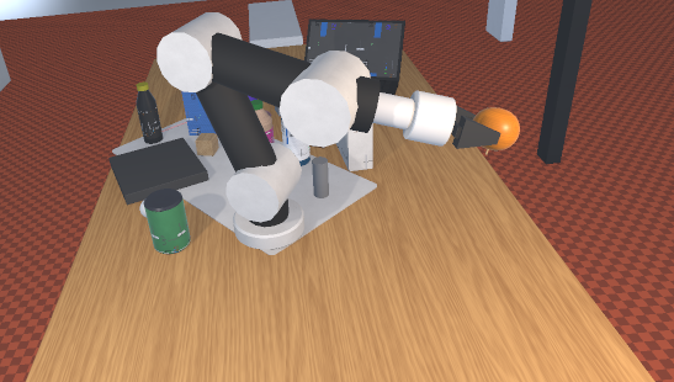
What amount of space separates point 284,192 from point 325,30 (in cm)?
90.3

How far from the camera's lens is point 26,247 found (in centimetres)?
220.5

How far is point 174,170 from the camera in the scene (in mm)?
1280

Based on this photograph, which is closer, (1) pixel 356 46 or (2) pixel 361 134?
(2) pixel 361 134

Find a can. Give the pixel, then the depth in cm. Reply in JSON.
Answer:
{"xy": [168, 221], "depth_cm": 102.7}

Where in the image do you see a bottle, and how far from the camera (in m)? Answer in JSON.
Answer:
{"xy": [148, 115], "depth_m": 1.403}

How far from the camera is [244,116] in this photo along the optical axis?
981 mm

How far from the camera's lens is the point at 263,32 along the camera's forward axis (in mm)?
2391

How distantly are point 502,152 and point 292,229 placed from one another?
1.907 metres

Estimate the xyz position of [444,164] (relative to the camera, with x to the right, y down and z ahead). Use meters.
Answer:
(0.244, -0.063, 1.330)

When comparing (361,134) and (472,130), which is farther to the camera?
(361,134)

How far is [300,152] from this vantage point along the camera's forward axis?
51.69 inches

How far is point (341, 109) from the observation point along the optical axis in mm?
783

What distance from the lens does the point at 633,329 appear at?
185.1 cm

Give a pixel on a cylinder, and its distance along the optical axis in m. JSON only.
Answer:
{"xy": [320, 178], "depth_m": 1.191}

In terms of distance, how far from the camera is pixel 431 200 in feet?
3.973

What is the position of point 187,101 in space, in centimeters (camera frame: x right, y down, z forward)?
(-39.0, -23.4, 142.5)

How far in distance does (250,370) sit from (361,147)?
59.9 cm

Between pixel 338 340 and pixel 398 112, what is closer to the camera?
pixel 398 112

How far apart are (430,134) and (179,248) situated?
1.751ft

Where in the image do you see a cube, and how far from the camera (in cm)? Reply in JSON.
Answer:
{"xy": [207, 144], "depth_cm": 136.7}
